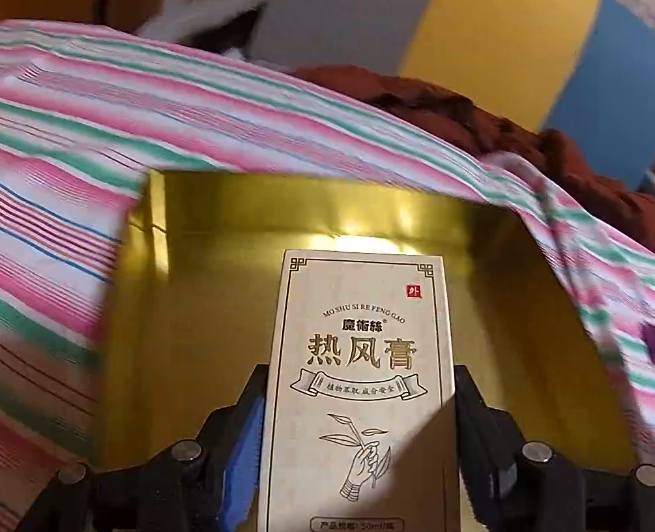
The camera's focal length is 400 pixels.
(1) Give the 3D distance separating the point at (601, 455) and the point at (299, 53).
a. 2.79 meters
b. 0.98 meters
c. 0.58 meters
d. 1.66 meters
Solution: b.
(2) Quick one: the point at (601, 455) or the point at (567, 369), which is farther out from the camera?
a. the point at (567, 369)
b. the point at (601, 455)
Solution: a.
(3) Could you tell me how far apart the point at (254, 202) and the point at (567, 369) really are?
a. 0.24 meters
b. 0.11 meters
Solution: a.
